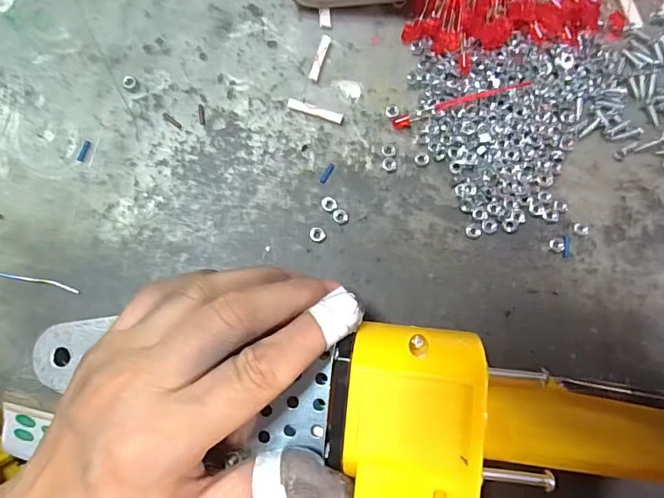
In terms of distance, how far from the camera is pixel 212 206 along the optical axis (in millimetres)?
212

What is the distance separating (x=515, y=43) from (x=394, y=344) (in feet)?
0.514

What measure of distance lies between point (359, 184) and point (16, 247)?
166 millimetres

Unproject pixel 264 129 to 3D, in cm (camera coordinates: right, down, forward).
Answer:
(-3.3, -5.9, 21.7)

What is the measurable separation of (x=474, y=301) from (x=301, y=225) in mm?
90

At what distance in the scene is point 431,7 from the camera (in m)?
0.216

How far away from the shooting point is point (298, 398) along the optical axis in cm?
17.7

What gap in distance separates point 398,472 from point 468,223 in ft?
0.379

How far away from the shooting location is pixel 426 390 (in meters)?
0.154

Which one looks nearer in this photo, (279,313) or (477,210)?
(279,313)

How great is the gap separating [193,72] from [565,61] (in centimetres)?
18.3

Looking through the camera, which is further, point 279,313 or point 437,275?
point 437,275

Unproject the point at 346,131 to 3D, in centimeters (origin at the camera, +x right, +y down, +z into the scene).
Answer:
(0.7, -5.8, 21.7)

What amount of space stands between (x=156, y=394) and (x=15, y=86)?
0.178 m

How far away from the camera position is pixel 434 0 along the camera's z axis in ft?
0.707

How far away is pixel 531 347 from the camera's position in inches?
8.14

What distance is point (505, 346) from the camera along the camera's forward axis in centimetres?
20.7

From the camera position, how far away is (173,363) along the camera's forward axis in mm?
142

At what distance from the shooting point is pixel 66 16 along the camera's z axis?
22.1cm

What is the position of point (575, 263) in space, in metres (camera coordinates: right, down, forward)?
(0.117, 0.007, 0.212)
